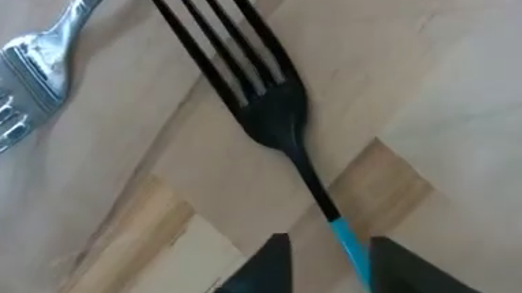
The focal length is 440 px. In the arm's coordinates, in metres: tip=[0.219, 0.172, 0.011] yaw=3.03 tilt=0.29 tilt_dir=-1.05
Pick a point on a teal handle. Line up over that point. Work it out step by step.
Teal handle: at (356, 250)
Going straight down, the gripper lands at: (337, 235)
Offset right in the image ≈ 0.006 m
Offset up in the image ≈ -0.004 m
Image right, in the arm's axes = (cos(yaw), sin(yaw)) = (cos(3.03), sin(3.03)) = (-0.994, 0.111)
Image up, in the arm's axes = (-sin(yaw), cos(yaw)) = (-0.111, -0.994)
Move = offset right × image right + offset up × image up = 0.006 × (-0.994, 0.111) + (-0.004) × (-0.111, -0.994) = (-0.006, 0.005) m
New position = tip + move = (0.219, 0.172) + (-0.006, 0.005) = (0.213, 0.177) m
Length of the move = √((-0.006)² + 0.005²) = 0.008 m
Already lined up (within 0.02 m)? 0.008 < 0.02, so yes
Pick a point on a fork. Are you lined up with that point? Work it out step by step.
Fork: at (270, 111)
Going straight down, the gripper lands at: (337, 235)
Offset right in the image ≈ -0.019 m
Offset up in the image ≈ 0.035 m
Image right, in the arm's axes = (cos(yaw), sin(yaw)) = (cos(3.03), sin(3.03)) = (-0.994, 0.111)
Image up, in the arm's axes = (-sin(yaw), cos(yaw)) = (-0.111, -0.994)
Move = offset right × image right + offset up × image up = -0.019 × (-0.994, 0.111) + 0.035 × (-0.111, -0.994) = (0.015, -0.037) m
New position = tip + move = (0.219, 0.172) + (0.015, -0.037) = (0.234, 0.135) m
Length of the move = √(0.015² + (-0.037)²) = 0.040 m
Lined up (within 0.02 m)? 0.040 ≥ 0.02, so no
